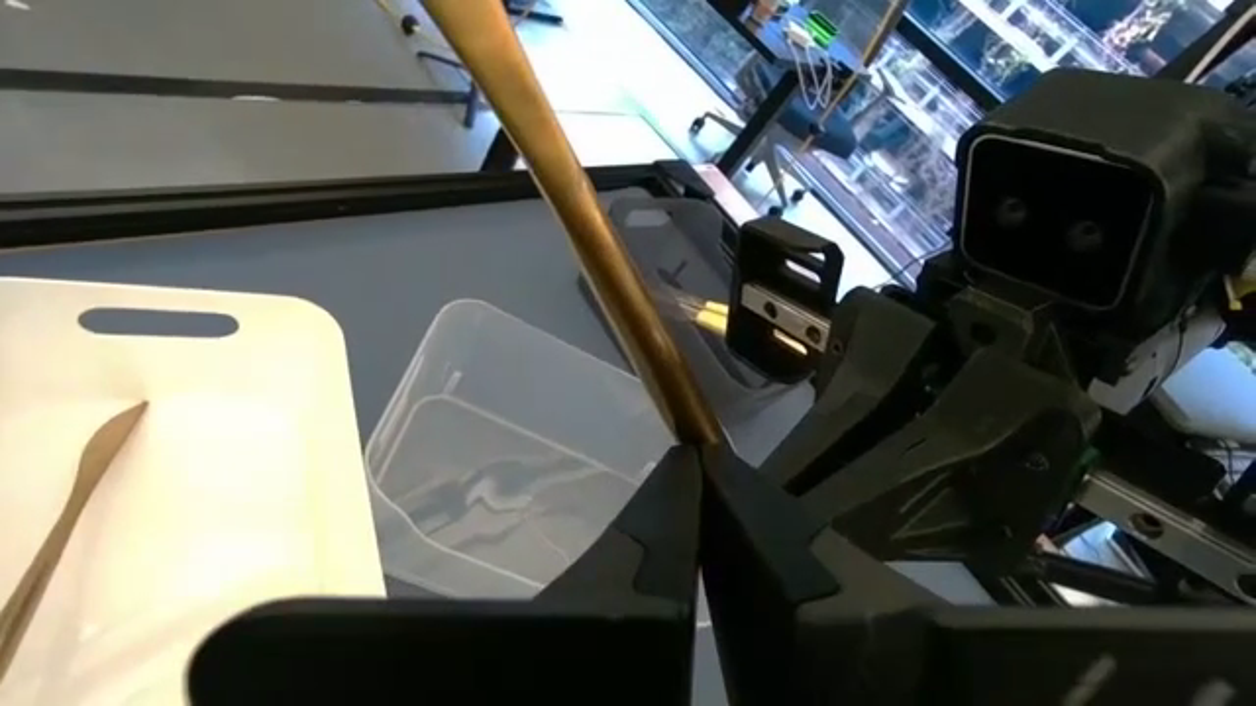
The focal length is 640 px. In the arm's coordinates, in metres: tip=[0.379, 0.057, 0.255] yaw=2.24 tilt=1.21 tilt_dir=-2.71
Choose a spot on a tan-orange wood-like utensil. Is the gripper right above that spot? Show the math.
Tan-orange wood-like utensil: at (106, 442)
Spot straight below the gripper: below the picture
Error right in the picture ≈ -0.142 m
Error up in the picture ≈ 0.114 m
Picture right, in the arm's axes = (cos(yaw), sin(yaw)) = (cos(2.24), sin(2.24)) = (-0.620, 0.784)
Picture up, in the arm's axes = (-sin(yaw), cos(yaw)) = (-0.784, -0.620)
Move = error right × picture right + error up × picture up = -0.142 × (-0.620, 0.784) + 0.114 × (-0.784, -0.620) = (-0.001, -0.182) m
Goal = tip + move = (0.379, 0.057) + (-0.001, -0.182) = (0.378, -0.125) m
Distance to move = √((-0.001)² + (-0.182)²) = 0.182 m
Lined up (within 0.02 m)? 0.182 ≥ 0.02, so no
